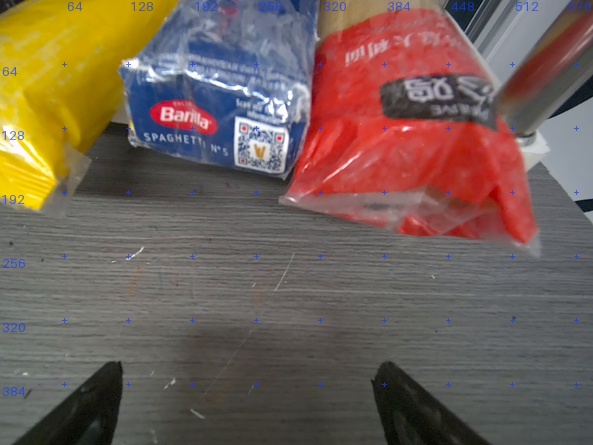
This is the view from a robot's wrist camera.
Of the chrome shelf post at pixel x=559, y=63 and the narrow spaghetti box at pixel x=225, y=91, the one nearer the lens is the narrow spaghetti box.
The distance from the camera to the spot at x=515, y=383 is 155 mm.
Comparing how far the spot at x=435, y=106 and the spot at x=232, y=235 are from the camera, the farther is the spot at x=232, y=235.
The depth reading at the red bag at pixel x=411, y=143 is 83 mm.
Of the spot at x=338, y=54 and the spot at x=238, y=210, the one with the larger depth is the spot at x=238, y=210.
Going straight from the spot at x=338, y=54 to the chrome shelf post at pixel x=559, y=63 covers 94 mm.
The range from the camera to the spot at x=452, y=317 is 169 mm.
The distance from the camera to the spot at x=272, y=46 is 92 mm.
